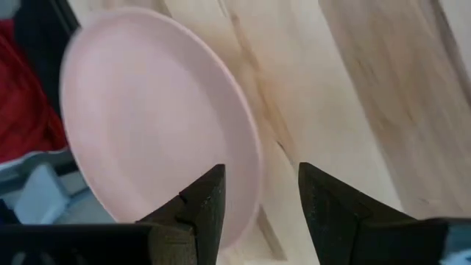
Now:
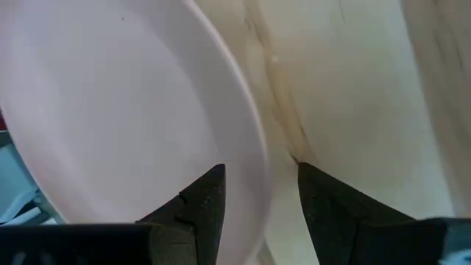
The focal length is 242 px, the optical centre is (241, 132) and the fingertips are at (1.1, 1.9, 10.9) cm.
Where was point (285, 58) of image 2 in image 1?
[269, 76]
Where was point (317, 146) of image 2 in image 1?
[296, 137]
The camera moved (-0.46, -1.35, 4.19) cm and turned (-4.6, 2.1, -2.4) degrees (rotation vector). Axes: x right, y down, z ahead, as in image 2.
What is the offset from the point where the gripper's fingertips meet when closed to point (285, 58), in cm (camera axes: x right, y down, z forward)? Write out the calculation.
Match in image 1: (269, 76)
Lens distortion: small
Without the rotation = (269, 76) rotated by (4.6, -2.1, 2.4) degrees = (263, 56)
Shift in x = 263 − 285 = -22 px
Pixels from centre = 263 − 241 = 22 px
Depth = (focal length × move right − pixels from centre × move ahead) / shift = (242 × (-0.46) − 22 × 4.19) / (-22) = (-111.32 − 92.18) / (-22) = -203.5 / (-22) = 9.2 cm
Right of the camera = (x − centre x) × depth / focal length = (285 − 241) × 9.2 / 242 = 1.7 cm
Down from the camera = (y − centre y) × depth / focal length = (58 − 132) × 9.2 / 242 = -2.8 cm
From the fingertips = (right, down, depth) − fingertips = (1.7, -2.8, 9.2) − (1.1, 1.9, 10.9) = (0.6, -4.7, -1.7) cm
If I closed now, would that point be between the fingertips? no
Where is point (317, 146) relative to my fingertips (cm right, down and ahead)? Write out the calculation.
Match in image 1: (296, 137)
Lens distortion: small
Without the rotation = (296, 137) rotated by (4.6, -2.1, 2.4) degrees = (287, 120)
Shift in x = 287 − 317 = -30 px
Pixels from centre = 287 − 241 = 46 px
Depth = (focal length × move right − pixels from centre × move ahead) / shift = (242 × (-0.46) − 46 × 4.19) / (-30) = (-111.32 − 192.74) / (-30) = -304.06 / (-30) = 10.1 cm
Right of the camera = (x − centre x) × depth / focal length = (317 − 241) × 10.1 / 242 = 3.2 cm
Down from the camera = (y − centre y) × depth / focal length = (146 − 132) × 10.1 / 242 = 0.6 cm
From the fingertips = (right, down, depth) − fingertips = (3.2, 0.6, 10.1) − (1.1, 1.9, 10.9) = (2.1, -1.3, -0.8) cm
If I closed now, would that point be between the fingertips? maybe
